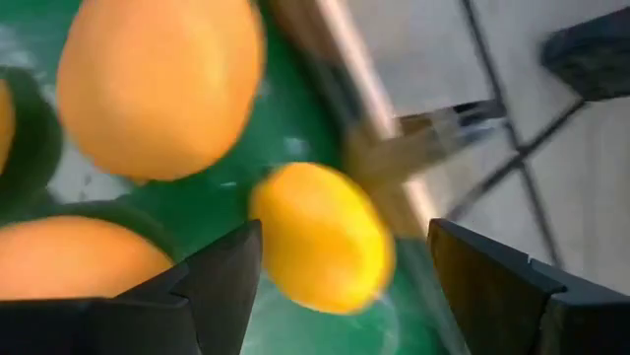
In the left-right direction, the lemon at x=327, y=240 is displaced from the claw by 0.8 centimetres left.
